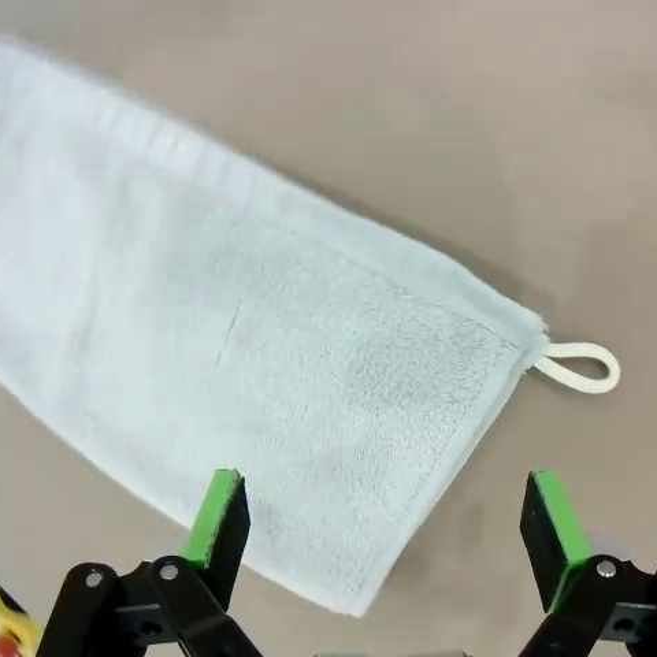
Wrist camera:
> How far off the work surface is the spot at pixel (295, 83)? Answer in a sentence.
The spot at pixel (295, 83) is 0.0 cm above the work surface.
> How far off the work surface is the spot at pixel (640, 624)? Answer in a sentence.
Relative to the work surface, the height of the spot at pixel (640, 624) is 12.9 cm.
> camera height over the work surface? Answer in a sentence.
The camera is 20.1 cm above the work surface.
